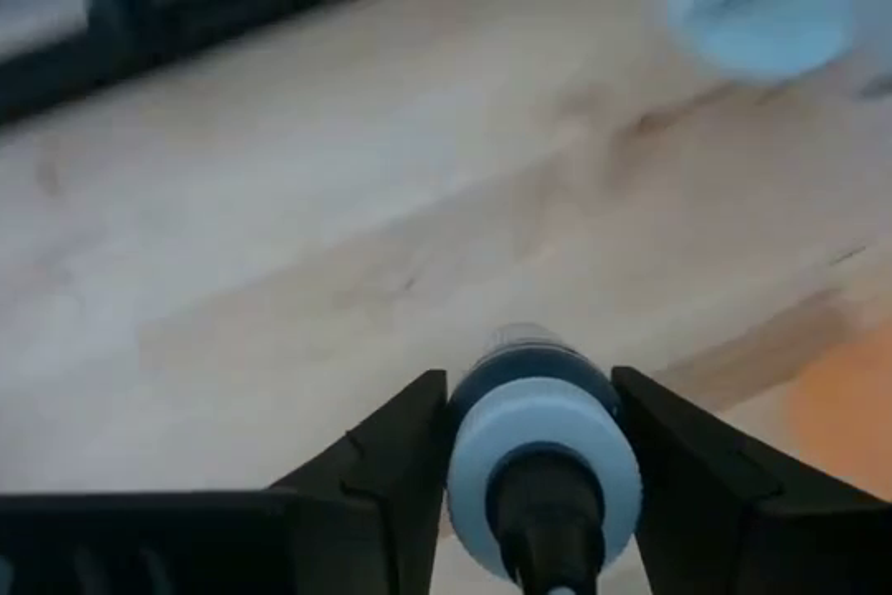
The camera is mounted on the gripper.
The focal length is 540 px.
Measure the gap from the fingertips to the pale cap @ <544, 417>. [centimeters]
Approx. 3.3 cm

